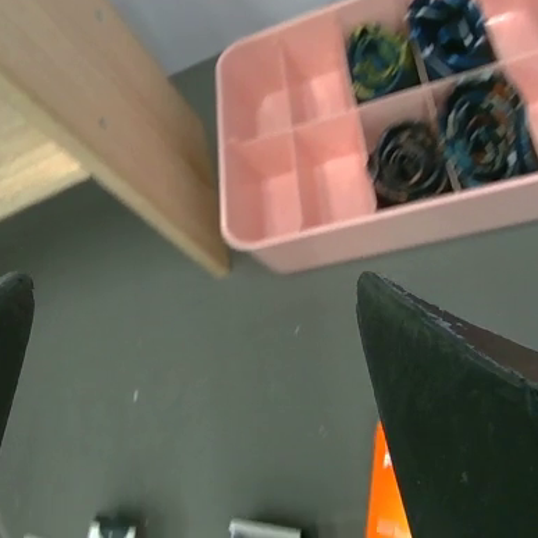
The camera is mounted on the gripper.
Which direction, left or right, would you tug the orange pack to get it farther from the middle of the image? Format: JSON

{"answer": "right"}

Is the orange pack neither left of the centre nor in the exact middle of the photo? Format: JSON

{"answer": "yes"}

